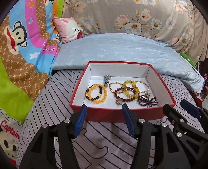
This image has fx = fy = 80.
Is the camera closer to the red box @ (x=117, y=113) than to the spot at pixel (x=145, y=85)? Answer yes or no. Yes
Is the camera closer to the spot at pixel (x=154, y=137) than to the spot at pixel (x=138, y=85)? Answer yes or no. Yes
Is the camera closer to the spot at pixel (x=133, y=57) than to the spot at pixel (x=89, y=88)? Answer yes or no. No
